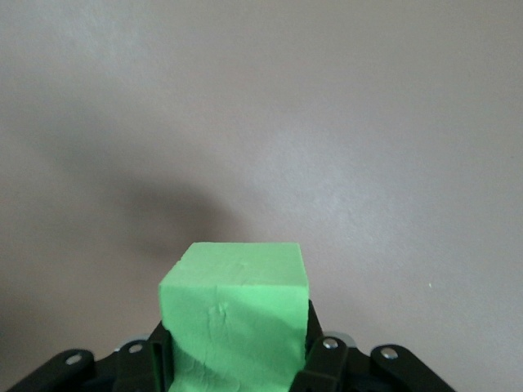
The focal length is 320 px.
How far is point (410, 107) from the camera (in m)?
0.299
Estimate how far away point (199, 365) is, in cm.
12.2
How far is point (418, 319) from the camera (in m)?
0.313
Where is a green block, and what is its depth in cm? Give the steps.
Pixel: (234, 298)
Opposite edges: (162, 317), (306, 317)
Size in pixels = 306 - 162 = 144 px
Real size ≈ 5.5 cm
Depth = focal length × real size / size in pixels = 320 × 5.5 / 144 = 12.2 cm
